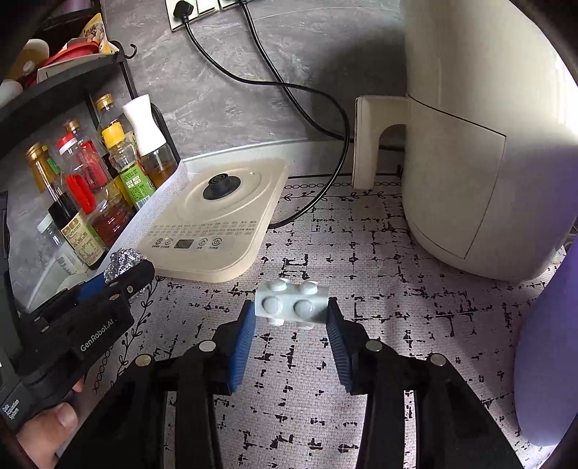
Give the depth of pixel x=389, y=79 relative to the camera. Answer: 0.219 m
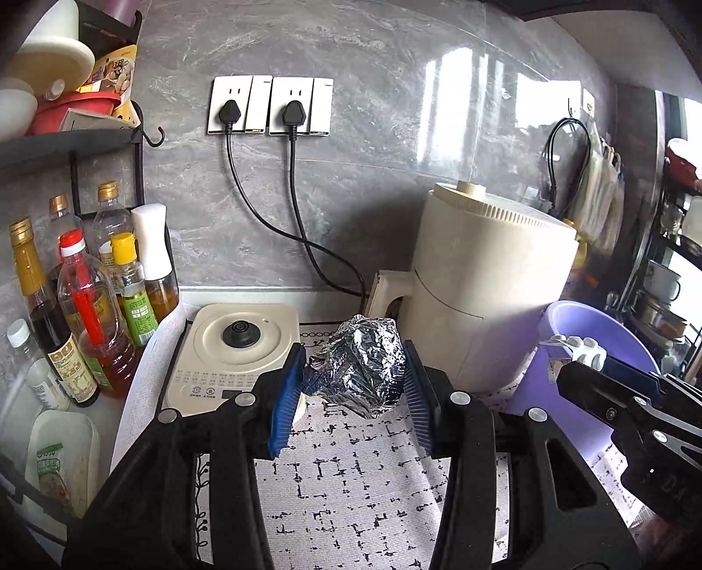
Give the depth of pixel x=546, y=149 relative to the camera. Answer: 0.423 m
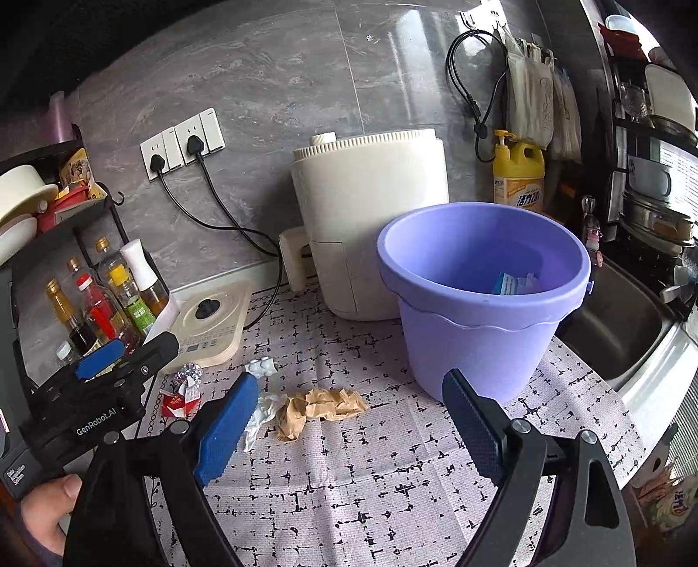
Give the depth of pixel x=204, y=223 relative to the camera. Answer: 0.457 m
